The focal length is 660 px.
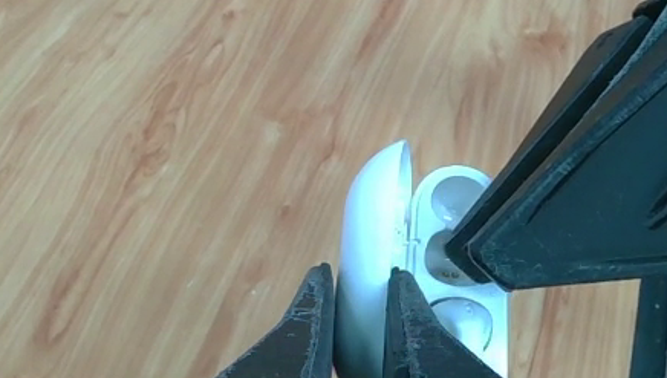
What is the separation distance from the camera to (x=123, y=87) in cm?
49.8

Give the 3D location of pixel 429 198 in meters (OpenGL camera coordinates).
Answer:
(0.023, -0.002, -0.157)

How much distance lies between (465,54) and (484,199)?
43.7cm

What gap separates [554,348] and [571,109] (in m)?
0.332

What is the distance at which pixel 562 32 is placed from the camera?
0.593m

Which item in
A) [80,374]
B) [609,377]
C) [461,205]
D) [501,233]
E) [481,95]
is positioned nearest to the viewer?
[501,233]

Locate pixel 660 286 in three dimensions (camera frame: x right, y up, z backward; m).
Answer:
(0.245, -0.074, -0.480)

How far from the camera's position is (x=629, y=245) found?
0.129m

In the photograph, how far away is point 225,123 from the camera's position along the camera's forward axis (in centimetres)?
49.5

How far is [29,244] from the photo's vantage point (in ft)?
1.408

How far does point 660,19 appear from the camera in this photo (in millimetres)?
146

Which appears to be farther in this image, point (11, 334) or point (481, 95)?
point (481, 95)

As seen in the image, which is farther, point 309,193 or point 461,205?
point 309,193

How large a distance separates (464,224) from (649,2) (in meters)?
0.073

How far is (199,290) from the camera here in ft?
1.407

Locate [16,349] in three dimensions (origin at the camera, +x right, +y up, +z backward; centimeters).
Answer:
(-18.6, -9.5, -39.6)

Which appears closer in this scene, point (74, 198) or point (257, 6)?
point (74, 198)

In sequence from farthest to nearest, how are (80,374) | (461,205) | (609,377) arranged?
(609,377) > (80,374) > (461,205)

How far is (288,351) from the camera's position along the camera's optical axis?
0.095 metres

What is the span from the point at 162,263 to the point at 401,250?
32.0cm

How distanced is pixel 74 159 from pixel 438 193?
1.203 feet

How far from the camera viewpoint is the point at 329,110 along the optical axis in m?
0.513

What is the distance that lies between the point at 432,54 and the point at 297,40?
0.372 feet
